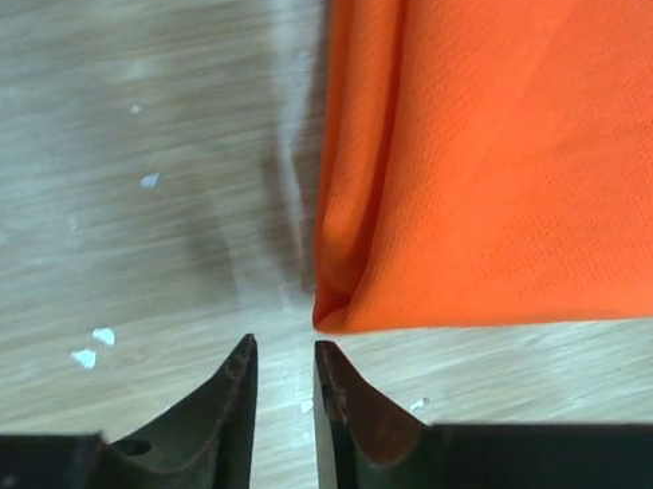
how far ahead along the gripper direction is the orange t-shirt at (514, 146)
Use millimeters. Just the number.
18
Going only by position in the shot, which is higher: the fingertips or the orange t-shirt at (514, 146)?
the orange t-shirt at (514, 146)
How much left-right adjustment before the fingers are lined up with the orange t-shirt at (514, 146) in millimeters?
52 right
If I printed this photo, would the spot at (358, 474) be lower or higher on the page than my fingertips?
lower
